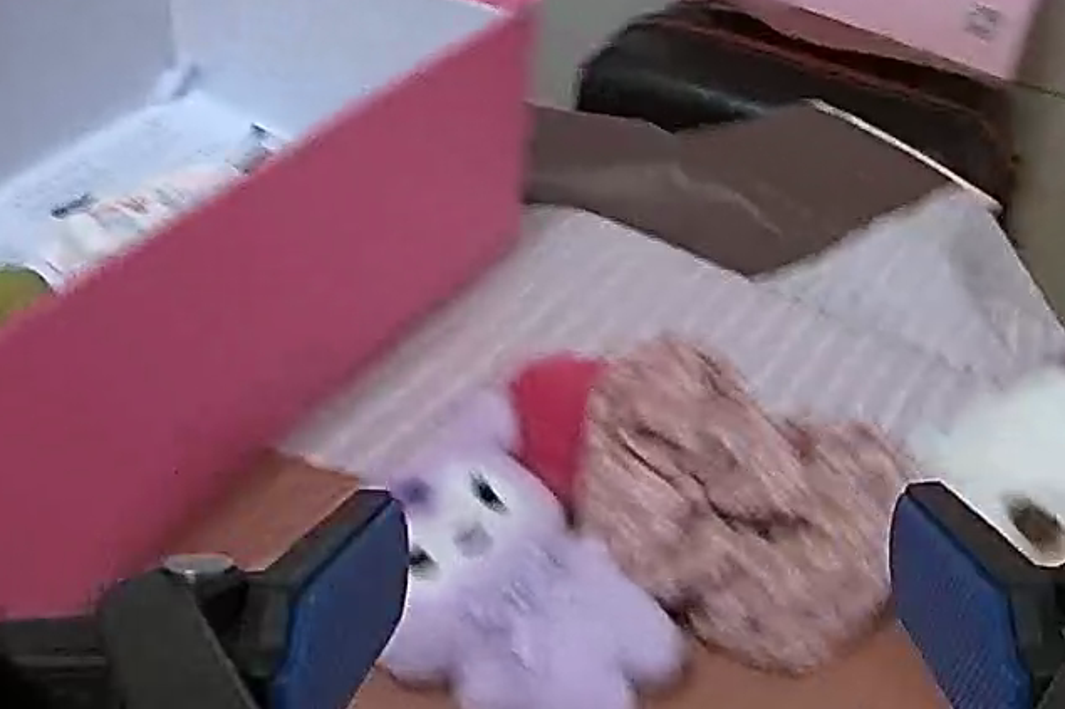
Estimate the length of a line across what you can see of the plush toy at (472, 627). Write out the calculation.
Physical size ≈ 6.8 cm
Edge pixels: (400, 680), (593, 539)
Apparent size = sqrt((593 - 400)^2 + (680 - 539)^2) = 239 px
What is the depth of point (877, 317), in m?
0.574
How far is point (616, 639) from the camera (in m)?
0.327
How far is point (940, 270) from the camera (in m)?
0.607
